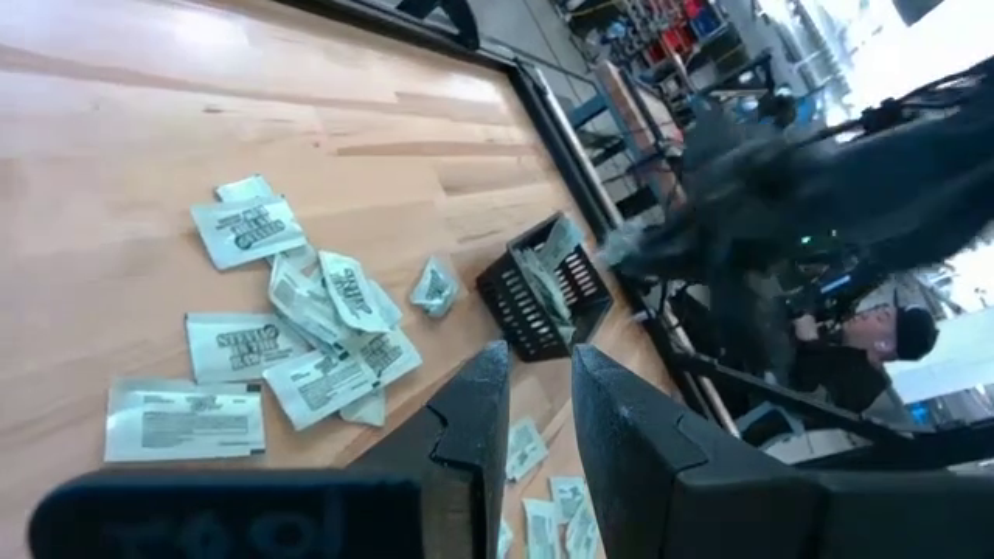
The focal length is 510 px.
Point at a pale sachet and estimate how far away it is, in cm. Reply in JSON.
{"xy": [177, 420], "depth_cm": 21.4}
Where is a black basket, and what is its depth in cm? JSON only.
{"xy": [525, 325], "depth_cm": 43.2}
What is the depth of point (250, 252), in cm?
27.7
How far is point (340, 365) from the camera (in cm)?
29.0
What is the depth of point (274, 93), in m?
0.350
